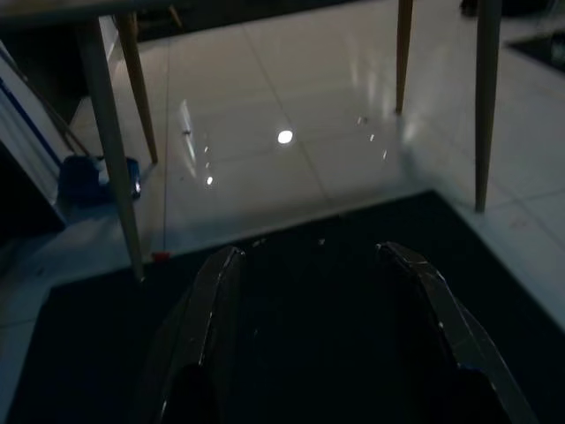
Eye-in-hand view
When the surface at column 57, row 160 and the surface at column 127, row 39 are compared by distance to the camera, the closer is the surface at column 127, row 39.
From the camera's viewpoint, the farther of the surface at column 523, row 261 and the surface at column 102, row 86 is the surface at column 523, row 261.
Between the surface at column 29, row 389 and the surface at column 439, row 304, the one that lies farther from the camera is the surface at column 29, row 389.
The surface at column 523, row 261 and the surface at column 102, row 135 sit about 45.0 inches from each other.
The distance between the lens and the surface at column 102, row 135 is 32.4 inches.
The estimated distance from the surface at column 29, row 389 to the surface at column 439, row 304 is 44.3 inches.
